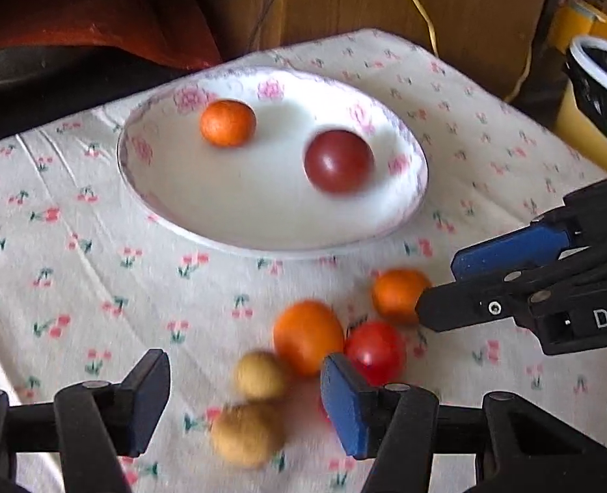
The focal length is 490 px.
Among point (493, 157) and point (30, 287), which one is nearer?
point (30, 287)

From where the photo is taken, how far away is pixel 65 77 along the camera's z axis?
0.39m

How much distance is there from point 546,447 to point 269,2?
43.2 centimetres

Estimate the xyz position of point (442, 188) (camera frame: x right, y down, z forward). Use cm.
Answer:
(9.4, -3.9, 31.8)

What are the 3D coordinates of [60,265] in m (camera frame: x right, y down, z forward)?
(-0.125, 0.010, 0.229)

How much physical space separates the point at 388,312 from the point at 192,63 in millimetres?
315

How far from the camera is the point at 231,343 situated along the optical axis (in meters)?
0.22

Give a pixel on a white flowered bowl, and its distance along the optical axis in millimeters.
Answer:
[399,214], 251 millimeters

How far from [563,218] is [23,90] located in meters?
0.43

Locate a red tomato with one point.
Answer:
(376, 352)

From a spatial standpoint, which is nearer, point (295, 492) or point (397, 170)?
point (295, 492)

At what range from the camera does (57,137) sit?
0.29 metres

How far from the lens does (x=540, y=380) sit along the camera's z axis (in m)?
0.23

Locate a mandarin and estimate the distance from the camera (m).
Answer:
[400,294], 0.227 m

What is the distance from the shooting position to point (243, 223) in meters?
0.26

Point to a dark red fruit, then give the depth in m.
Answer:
(338, 160), 0.267 m

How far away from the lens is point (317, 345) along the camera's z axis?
20.2 cm

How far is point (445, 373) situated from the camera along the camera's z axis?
0.22 m

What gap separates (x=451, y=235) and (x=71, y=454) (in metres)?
0.26

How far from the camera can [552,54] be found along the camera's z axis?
89.3 centimetres

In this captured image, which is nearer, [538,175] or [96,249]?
[96,249]
